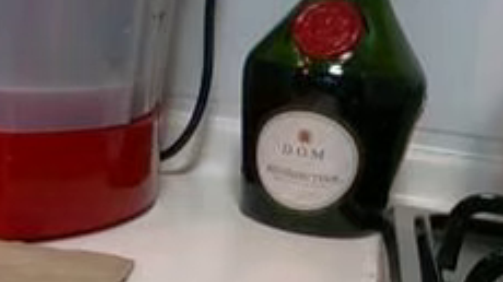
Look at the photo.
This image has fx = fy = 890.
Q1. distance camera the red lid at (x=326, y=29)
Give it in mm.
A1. About 452 millimetres.

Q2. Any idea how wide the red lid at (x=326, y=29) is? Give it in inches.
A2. Around 1.4 inches across.

